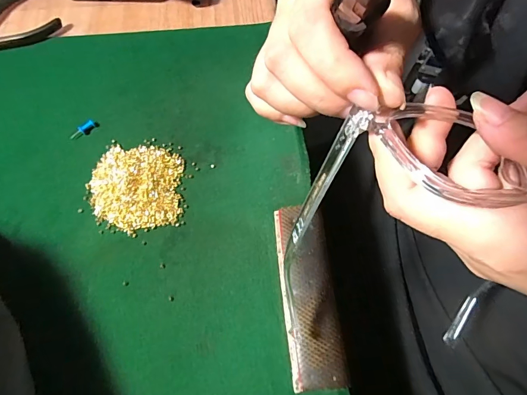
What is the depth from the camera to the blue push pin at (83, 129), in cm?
31.2
